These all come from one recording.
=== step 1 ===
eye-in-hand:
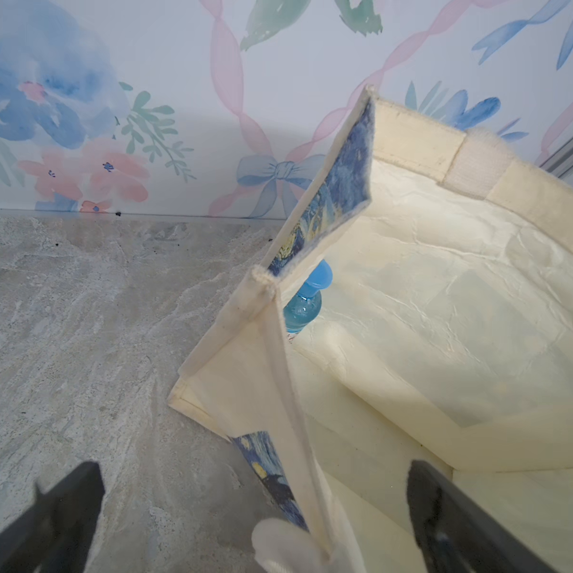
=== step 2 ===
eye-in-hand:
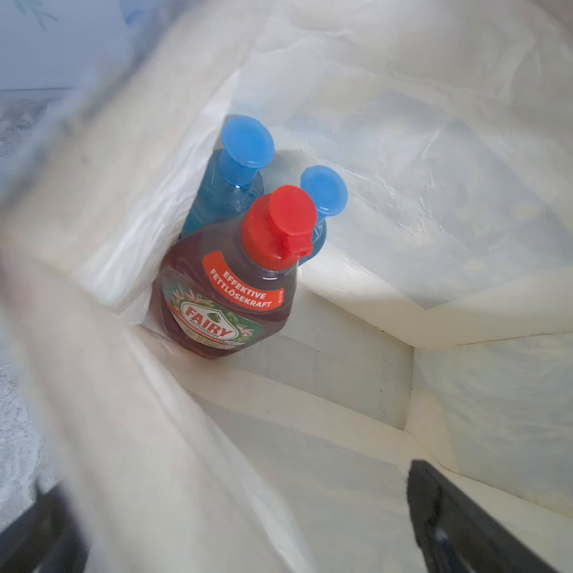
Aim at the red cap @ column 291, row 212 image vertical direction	Up.
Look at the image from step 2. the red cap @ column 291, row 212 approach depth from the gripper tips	6.4 centimetres.
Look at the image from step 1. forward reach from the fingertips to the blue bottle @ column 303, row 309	18.6 centimetres.
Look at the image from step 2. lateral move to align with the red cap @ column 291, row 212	Right: 1.4 centimetres.
